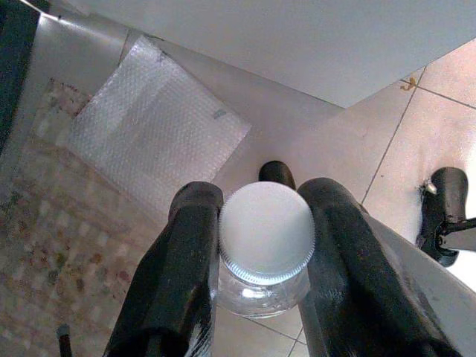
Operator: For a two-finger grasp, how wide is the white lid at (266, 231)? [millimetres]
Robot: Roughly 25 millimetres
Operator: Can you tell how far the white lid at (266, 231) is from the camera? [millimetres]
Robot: Roughly 81 millimetres
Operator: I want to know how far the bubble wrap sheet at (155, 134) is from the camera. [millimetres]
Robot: Roughly 634 millimetres
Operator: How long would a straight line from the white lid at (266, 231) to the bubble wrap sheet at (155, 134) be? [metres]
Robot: Roughly 0.59 metres
